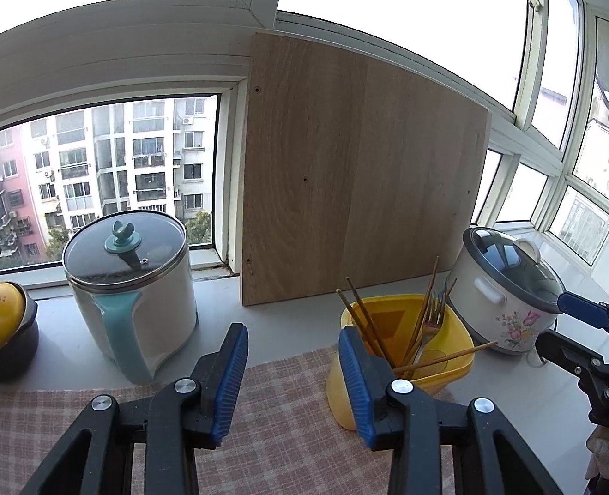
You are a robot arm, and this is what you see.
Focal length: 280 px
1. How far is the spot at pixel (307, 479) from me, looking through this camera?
~237 millimetres.
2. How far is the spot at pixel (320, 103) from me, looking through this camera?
~362 millimetres.
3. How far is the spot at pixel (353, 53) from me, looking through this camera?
~345 millimetres.
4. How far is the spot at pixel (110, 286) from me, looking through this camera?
~234 millimetres.
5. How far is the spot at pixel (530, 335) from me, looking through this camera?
~377 millimetres.
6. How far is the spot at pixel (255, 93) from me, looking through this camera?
~324 millimetres.
